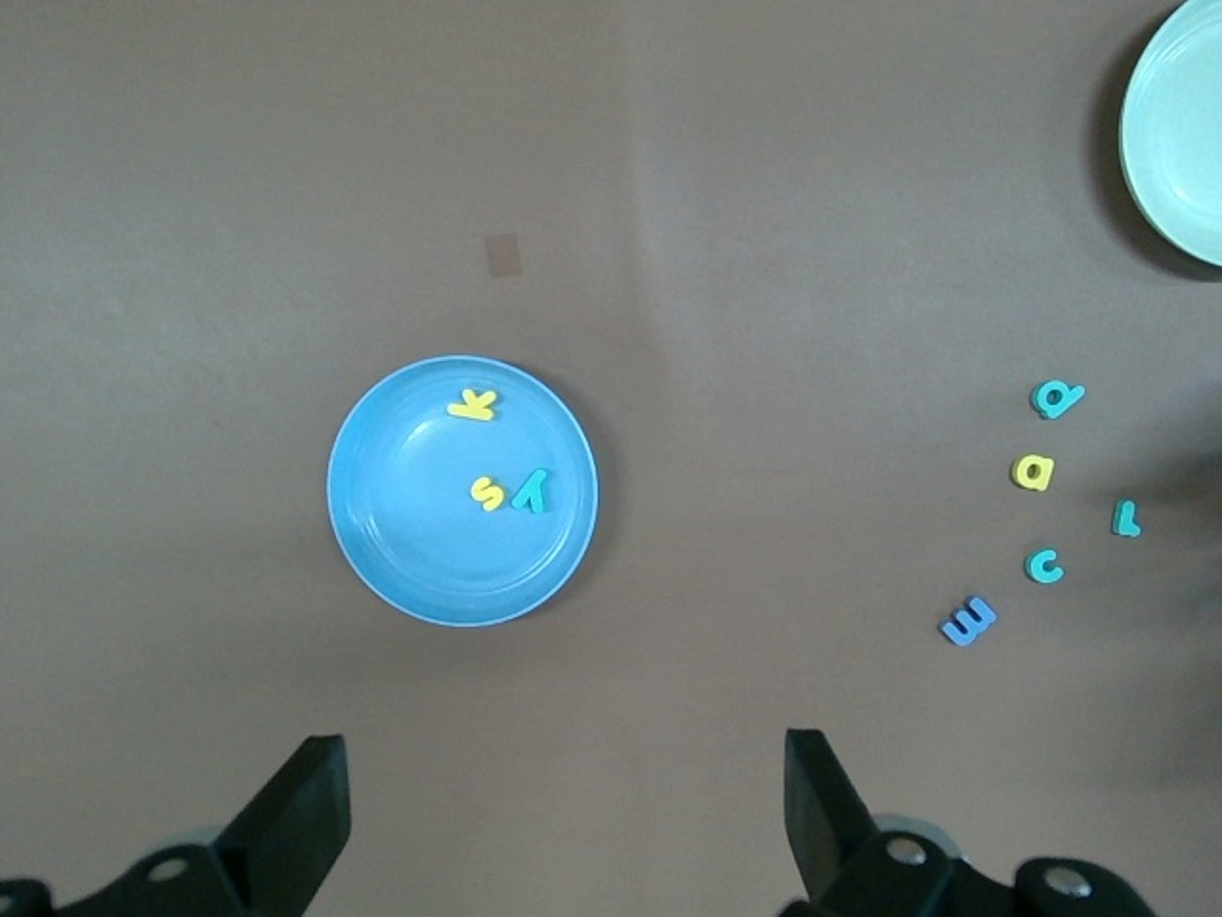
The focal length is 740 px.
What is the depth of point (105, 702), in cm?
59.0
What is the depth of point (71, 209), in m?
0.55
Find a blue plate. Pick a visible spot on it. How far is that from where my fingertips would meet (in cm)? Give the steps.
Where the fingertips would meet: at (570, 746), depth ≈ 16.4 cm
Blue plate: at (455, 562), depth ≈ 56.2 cm
Ahead = object depth - fingertip depth = 56.2 - 16.4 = 39.8 cm
Right of the fingertips ≈ -11.2 cm
Down from the fingertips ≈ 1.0 cm
Distance = sqrt(ahead^2 + right^2 + down^2) = sqrt(39.8^2 + (-11.2)^2 + 1.0^2) = 41.4 cm
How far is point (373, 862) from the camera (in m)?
0.60
